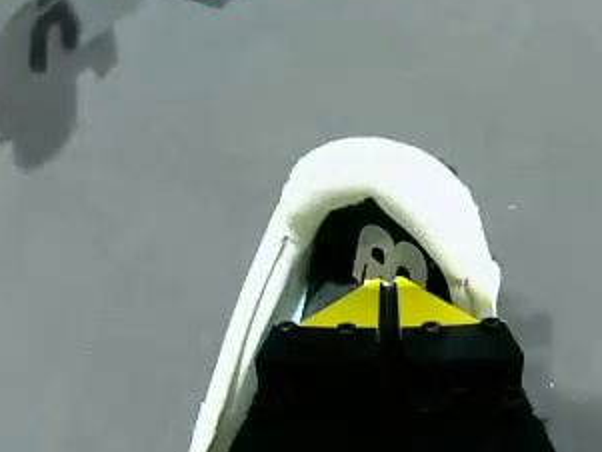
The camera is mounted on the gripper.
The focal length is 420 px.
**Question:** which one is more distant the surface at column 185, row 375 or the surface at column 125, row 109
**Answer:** The surface at column 125, row 109.

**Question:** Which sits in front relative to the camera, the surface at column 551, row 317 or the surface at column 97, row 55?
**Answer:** The surface at column 551, row 317.

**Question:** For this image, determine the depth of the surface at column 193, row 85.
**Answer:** About 25.2 cm.

